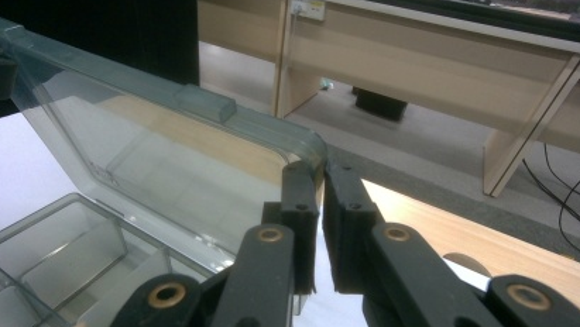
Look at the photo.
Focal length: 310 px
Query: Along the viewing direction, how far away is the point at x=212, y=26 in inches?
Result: 67.5
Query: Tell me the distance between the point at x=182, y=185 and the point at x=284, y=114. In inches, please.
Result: 65.7
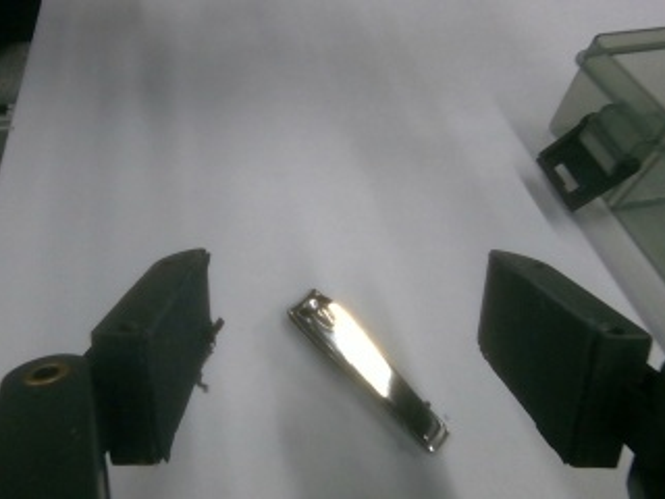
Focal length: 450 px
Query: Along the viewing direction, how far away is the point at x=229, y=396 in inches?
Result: 5.1
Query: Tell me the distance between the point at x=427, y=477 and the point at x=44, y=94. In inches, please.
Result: 8.6
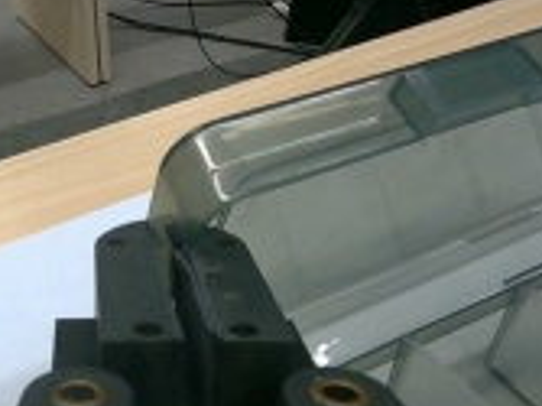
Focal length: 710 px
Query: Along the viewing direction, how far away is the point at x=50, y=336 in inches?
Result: 10.7
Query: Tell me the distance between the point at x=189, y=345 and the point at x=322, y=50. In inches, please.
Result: 58.1
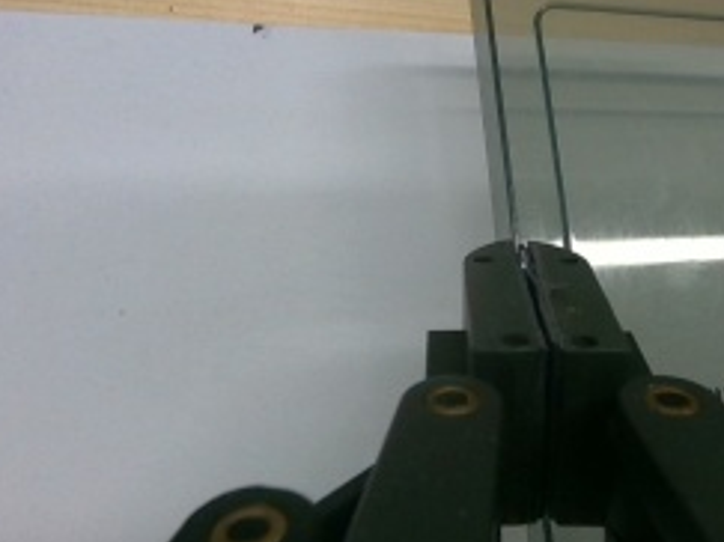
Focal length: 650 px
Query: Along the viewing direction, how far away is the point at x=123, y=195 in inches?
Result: 5.7
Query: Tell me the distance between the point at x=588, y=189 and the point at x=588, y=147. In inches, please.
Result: 0.5
